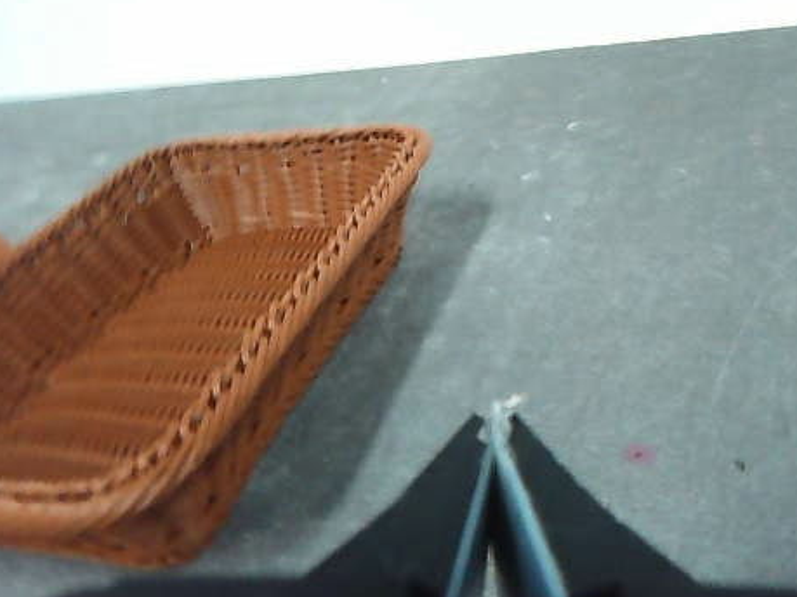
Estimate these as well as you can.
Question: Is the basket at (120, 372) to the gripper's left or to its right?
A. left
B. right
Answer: A

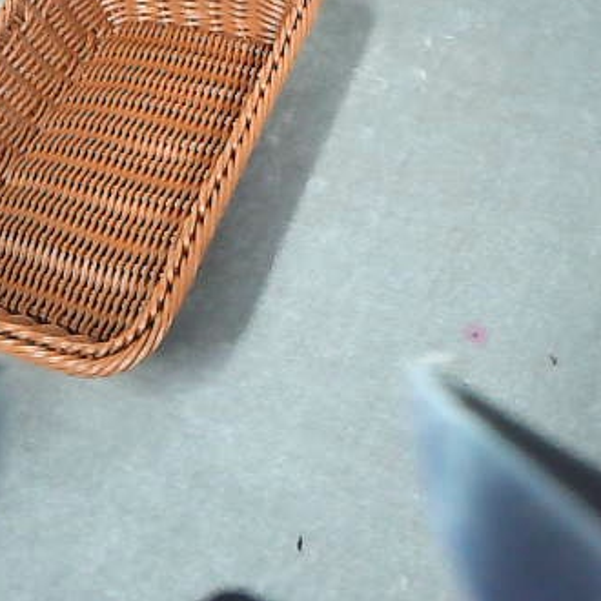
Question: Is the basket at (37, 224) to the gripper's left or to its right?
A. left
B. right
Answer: A

